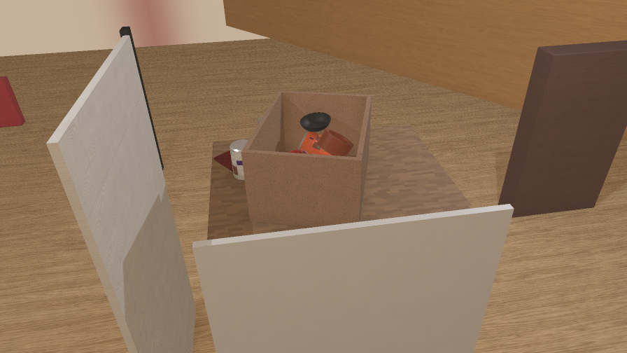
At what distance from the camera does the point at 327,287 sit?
112.6cm

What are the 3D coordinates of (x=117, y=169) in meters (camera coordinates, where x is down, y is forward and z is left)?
(-0.019, 1.140, 0.500)

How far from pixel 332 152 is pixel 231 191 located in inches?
13.05

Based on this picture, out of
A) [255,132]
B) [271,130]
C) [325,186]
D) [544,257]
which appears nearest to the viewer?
[325,186]

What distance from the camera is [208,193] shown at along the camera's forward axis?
2.860m

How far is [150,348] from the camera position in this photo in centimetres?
126.6

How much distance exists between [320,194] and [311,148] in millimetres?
279

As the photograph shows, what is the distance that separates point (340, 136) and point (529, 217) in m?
1.727

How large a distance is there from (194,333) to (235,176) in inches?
36.61

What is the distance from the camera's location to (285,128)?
1498mm

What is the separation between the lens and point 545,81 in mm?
2140

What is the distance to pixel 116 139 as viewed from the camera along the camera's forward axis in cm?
115.4

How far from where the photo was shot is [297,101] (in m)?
1.436

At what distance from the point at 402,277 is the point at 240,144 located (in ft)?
2.031

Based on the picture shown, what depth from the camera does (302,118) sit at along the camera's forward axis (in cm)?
141.2

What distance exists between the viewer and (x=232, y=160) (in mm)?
1379

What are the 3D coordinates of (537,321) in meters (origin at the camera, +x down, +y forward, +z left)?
(0.641, 1.979, -0.991)

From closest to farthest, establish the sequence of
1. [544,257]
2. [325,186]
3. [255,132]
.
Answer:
1. [325,186]
2. [255,132]
3. [544,257]

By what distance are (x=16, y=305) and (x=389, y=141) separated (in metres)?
1.909

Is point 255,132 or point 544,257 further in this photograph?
point 544,257

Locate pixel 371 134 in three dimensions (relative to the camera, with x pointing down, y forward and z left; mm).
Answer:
(-153, 1645, -215)

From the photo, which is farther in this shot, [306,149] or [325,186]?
[306,149]
